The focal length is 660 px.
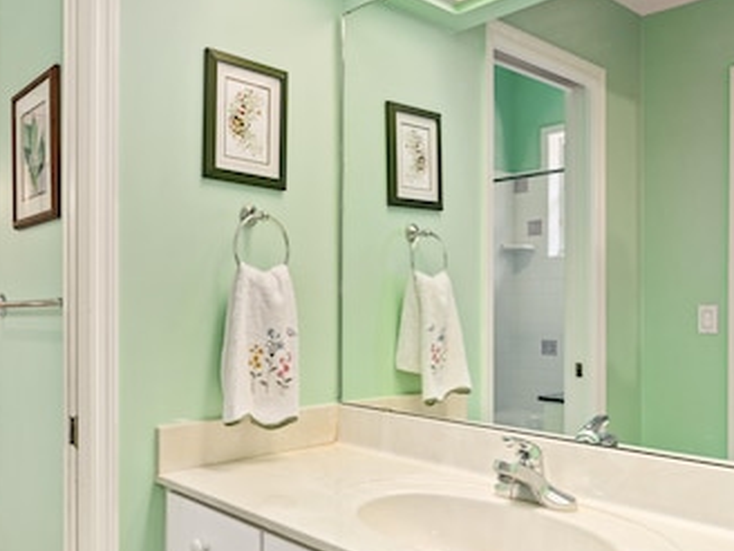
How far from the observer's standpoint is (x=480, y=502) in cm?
138

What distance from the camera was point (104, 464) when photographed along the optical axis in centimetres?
136

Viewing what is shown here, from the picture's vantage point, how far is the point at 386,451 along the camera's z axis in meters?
1.74

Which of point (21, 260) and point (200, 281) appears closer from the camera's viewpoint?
point (200, 281)

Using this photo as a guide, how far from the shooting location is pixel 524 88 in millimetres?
1627

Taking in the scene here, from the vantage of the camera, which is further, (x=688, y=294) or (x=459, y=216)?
(x=459, y=216)

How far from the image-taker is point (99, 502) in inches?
53.2

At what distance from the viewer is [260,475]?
146 centimetres

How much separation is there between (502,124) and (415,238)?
0.36 meters

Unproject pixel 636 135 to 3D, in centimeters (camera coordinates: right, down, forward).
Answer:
(52, -27, 145)

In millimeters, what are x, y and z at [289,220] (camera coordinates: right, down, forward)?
(-214, -144, 1769)

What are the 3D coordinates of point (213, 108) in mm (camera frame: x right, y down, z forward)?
(-375, -400, 1580)

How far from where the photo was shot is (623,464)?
1356 millimetres

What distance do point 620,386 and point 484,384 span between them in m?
0.33

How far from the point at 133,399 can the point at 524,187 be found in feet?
3.36

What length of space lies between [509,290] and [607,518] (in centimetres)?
56

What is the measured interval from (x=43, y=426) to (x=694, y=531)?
5.02 ft

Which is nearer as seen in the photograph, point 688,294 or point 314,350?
point 688,294

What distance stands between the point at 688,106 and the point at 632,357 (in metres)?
0.49

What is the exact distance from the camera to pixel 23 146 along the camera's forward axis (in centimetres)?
185

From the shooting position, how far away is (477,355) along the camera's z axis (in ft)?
5.60
